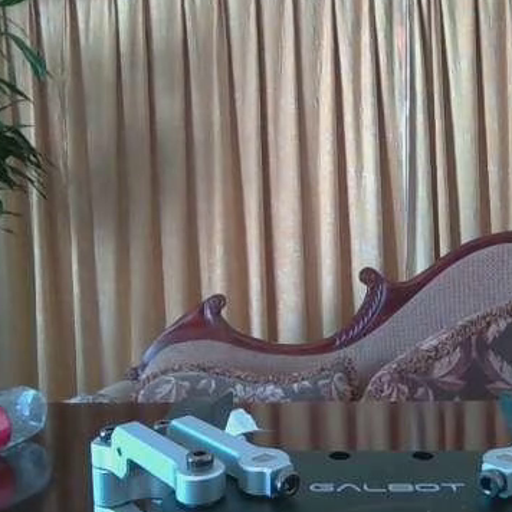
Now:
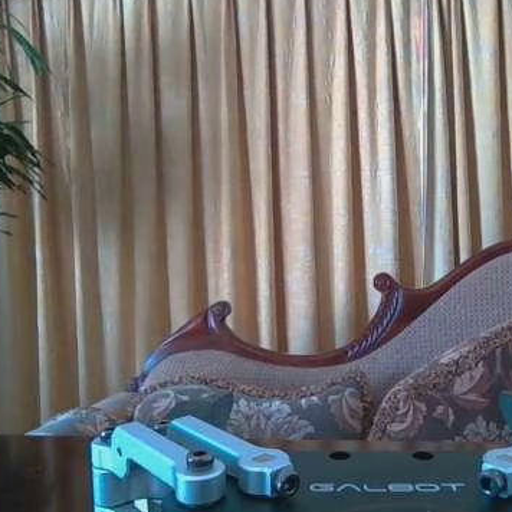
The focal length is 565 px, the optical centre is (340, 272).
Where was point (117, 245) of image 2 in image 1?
[113, 242]
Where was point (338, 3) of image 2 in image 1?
[325, 13]
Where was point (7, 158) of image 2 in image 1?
[10, 160]
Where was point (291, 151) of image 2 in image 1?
[280, 153]
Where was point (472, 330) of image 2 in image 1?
[450, 319]
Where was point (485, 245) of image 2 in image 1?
[463, 241]
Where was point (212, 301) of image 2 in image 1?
[206, 294]
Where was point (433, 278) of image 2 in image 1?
[415, 272]
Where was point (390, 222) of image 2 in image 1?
[375, 220]
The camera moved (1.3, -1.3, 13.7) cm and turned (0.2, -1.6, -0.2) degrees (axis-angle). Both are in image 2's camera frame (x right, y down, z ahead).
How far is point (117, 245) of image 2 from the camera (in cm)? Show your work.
Match in image 1: (113, 242)
Lens distortion: small
With the camera's turn undone = (113, 242) rotated by (-0.2, 1.6, 0.2) degrees = (131, 244)
Parallax in x = 131 - 117 = 14 px
Pixels from centre = 131 - 340 = -209 px
Depth = (focal length * move right - pixels from centre * move ahead) / parallax = (565 * 1.3 - (-209) * 13.7) / 14 = (734.5 - (-2863.3)) / 14 = 3597.8 / 14 = 257.0 cm
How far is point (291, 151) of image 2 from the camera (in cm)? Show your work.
Match in image 1: (280, 153)
Lens distortion: small
With the camera's turn undone = (280, 153) rotated by (-0.2, 1.6, 0.2) degrees = (296, 155)
Parallax in x = 296 - 291 = 5 px, too small to triangulate
Depth: about 240.8 cm
